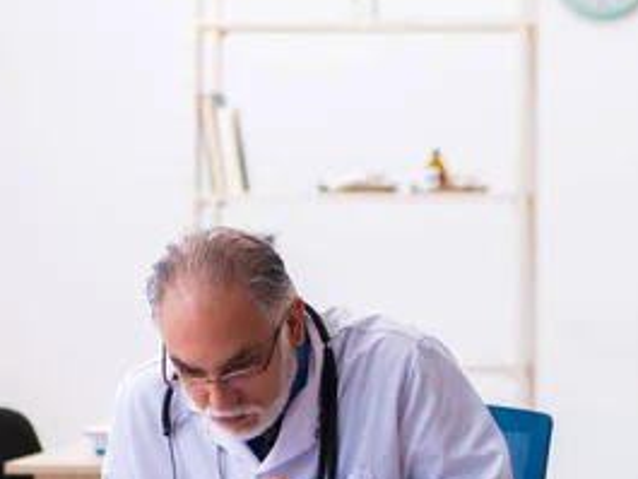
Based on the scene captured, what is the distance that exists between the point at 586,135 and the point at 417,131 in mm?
533

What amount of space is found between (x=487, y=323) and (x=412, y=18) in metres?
0.99

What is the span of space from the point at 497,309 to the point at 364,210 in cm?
52

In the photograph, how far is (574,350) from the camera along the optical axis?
6.35m

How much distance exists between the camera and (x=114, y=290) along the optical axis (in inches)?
261

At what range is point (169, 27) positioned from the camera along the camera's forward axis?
6613 mm

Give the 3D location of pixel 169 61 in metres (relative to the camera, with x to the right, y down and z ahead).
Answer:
(-0.48, -0.58, 6.62)

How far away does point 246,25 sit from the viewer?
19.3 ft

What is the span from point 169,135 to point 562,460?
5.39ft

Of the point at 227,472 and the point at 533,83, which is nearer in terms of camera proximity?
the point at 227,472

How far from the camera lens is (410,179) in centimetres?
642

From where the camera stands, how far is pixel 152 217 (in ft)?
21.7

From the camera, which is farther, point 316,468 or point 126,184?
point 126,184

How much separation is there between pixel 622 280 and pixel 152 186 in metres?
1.54

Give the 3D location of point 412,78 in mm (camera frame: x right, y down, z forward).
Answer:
(298, -511, 6433)

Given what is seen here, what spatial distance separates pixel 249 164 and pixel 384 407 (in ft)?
12.3

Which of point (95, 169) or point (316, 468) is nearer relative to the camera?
point (316, 468)

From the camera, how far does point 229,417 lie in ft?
8.96

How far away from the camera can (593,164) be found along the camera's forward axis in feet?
20.9

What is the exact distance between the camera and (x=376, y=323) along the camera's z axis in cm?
292

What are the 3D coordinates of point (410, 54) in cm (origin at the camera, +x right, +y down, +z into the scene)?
(29, -59, 644)
